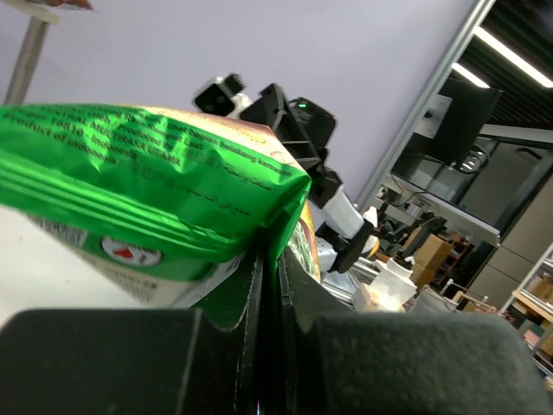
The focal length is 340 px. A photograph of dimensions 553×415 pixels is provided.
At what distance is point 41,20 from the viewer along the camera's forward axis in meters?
0.536

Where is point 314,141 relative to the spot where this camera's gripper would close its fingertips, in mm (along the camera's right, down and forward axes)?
(52, -113, 309)

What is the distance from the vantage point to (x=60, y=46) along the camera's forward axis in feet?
2.294

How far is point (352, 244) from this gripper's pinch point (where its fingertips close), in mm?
555

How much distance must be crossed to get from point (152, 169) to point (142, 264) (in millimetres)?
40

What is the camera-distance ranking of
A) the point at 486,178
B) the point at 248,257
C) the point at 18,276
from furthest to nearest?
the point at 486,178
the point at 18,276
the point at 248,257

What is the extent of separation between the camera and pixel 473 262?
592.6 centimetres

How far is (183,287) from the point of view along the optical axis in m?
0.129

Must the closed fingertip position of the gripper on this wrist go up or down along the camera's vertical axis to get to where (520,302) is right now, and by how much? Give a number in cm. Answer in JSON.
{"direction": "down", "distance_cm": 123.2}

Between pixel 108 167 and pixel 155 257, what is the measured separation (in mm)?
36

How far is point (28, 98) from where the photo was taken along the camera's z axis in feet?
2.361

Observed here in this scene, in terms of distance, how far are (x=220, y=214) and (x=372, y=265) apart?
133.6 cm

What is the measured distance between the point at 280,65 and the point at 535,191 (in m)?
5.810

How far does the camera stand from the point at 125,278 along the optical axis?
0.426ft

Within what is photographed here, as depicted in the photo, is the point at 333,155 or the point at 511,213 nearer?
the point at 333,155

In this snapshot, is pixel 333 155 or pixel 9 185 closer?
pixel 9 185

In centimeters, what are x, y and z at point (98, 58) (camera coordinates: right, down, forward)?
(-38.4, -32.7, 71.5)

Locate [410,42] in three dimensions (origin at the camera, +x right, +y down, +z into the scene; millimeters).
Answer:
(318, -401, 798)

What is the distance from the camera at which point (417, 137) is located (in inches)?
38.48

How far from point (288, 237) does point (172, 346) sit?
0.079m

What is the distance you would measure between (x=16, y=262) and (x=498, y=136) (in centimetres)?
576.0

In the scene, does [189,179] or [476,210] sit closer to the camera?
[189,179]

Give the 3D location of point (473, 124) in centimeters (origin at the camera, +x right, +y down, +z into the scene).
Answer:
(52.6, -23.1, 89.9)

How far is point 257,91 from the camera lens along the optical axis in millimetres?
787

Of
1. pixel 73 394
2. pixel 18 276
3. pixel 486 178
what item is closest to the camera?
pixel 73 394

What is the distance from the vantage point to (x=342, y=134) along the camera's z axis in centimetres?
84.3

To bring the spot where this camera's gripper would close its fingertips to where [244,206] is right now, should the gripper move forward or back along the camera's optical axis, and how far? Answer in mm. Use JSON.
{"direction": "back", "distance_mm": 38}
